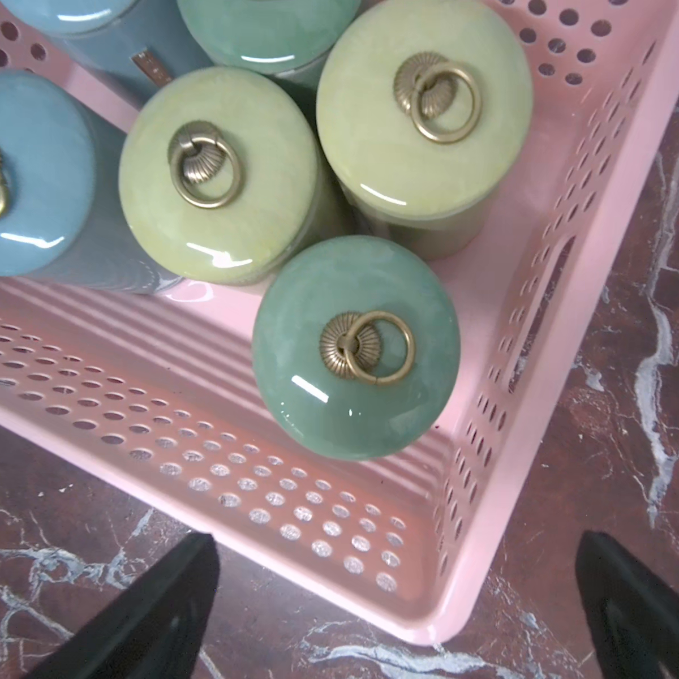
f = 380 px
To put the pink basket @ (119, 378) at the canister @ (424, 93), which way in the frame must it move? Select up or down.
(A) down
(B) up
B

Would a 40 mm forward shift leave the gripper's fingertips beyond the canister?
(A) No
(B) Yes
A

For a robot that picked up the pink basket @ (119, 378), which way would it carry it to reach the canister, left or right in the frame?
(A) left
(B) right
B

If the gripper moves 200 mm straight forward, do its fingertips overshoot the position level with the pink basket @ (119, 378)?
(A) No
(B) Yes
B

